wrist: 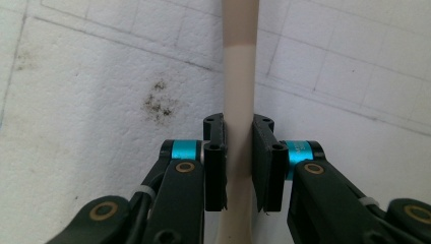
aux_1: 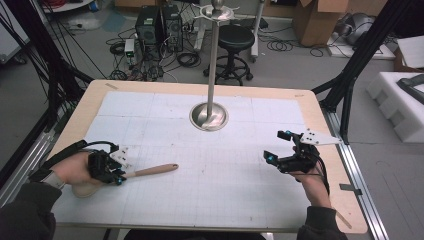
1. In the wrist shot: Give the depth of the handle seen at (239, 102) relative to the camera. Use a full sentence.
As far as I can tell, the handle seen at (239, 102) is 8.7cm from the camera.
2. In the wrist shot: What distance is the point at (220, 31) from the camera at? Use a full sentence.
From the lens, the point at (220, 31) is about 10.7cm away.
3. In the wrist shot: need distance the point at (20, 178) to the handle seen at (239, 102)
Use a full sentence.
distance from the point at (20, 178) to the handle seen at (239, 102) is roughly 12.0cm
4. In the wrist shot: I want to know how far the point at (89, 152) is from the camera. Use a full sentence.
The camera sees the point at (89, 152) at a depth of 11.2cm.
